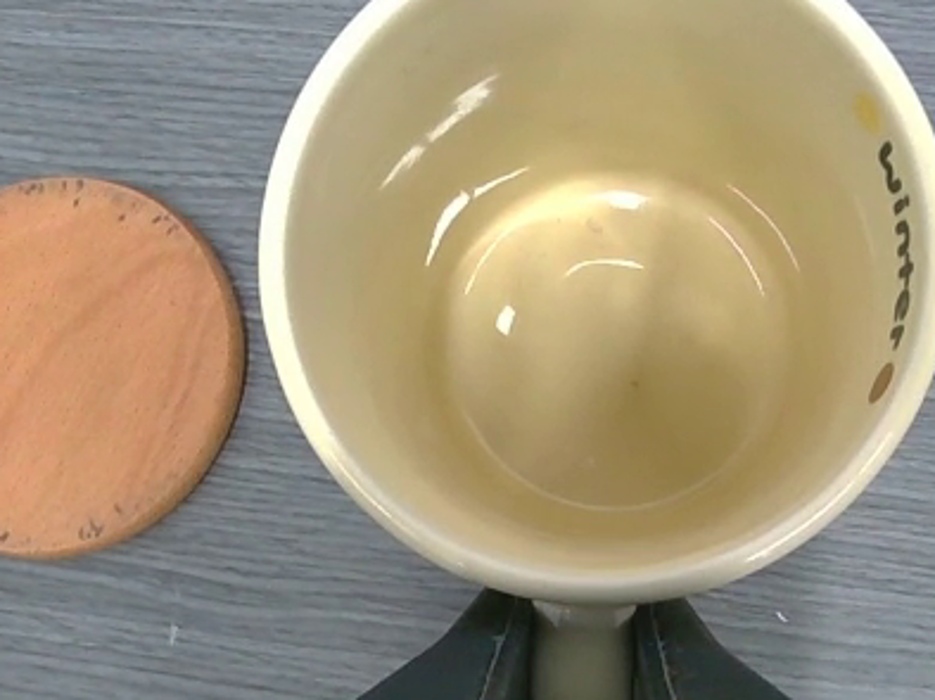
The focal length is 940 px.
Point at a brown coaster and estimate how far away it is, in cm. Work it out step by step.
Pixel: (58, 357)
Edge pixels: (55, 179), (55, 556)
Apparent span = 556 - 179 = 377 px
Actual span ≈ 8.9 cm
Distance from the camera = focal length × actual span / apparent span = 940 × 8.9 / 377 = 22.2 cm
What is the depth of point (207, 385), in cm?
21.1
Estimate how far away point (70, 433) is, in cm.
21.1
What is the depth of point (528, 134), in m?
0.128
